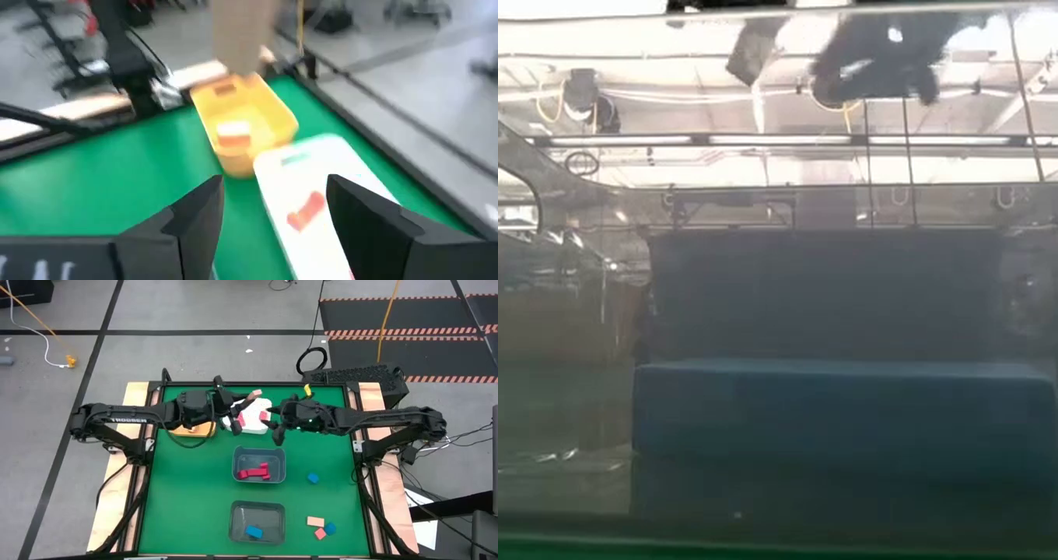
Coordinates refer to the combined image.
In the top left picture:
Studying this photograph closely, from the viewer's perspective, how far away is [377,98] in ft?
6.061

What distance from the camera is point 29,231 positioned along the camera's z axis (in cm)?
38.7

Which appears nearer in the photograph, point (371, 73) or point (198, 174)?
point (198, 174)

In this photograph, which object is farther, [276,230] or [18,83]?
[18,83]

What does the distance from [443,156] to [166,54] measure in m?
2.465

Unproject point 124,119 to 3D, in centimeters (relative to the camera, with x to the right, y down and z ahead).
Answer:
(-27.1, -4.8, 54.4)

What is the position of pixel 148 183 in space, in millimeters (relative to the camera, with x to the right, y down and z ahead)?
(-173, 72, 436)

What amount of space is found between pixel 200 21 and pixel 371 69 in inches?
84.06

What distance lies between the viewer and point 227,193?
409 millimetres

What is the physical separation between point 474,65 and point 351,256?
287.9cm

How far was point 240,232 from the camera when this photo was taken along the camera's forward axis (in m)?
0.364

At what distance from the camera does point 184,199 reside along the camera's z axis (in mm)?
79

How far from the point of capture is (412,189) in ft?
1.280

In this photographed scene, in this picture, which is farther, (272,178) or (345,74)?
(345,74)

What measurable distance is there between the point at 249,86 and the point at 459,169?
1514 mm

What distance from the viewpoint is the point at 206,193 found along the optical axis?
3.30 inches

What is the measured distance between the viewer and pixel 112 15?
1.476 ft
